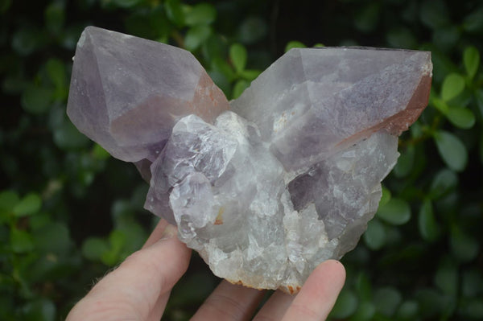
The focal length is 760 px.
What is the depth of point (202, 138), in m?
0.370
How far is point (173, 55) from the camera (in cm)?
37.8
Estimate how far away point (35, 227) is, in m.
0.472
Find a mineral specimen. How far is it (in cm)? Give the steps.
Pixel: (254, 150)
Edges: (68, 111), (390, 169)
Apparent size = sqrt((390 - 68)^2 + (169 - 111)^2) = 327 px
Real size ≈ 16.1 cm
Distance from the camera = focal length * real size / apparent size = 760 * 16.1 / 327 = 37.4 cm
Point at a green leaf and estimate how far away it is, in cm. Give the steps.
Pixel: (427, 222)
Edges: (425, 199), (431, 241)
Apparent size = sqrt((431 - 425)^2 + (241 - 199)^2) = 42 px
Real size ≈ 2.5 cm
Distance from the camera = focal length * real size / apparent size = 760 * 2.5 / 42 = 45.2 cm
